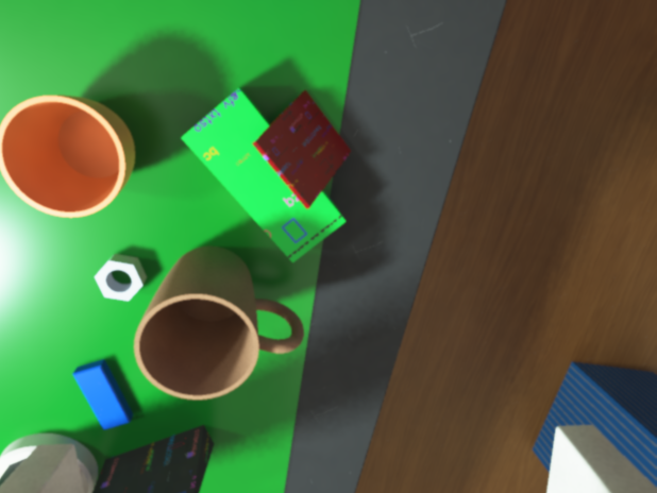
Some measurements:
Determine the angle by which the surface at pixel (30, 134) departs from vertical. 8°
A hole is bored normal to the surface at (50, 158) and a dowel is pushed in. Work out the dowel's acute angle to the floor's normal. 73°
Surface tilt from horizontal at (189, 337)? 86°
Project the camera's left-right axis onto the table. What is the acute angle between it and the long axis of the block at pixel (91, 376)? 76°
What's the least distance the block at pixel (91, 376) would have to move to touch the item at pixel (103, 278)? 70 millimetres
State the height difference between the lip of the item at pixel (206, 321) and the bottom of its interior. 98 millimetres
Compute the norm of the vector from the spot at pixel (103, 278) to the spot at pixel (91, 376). 98 millimetres
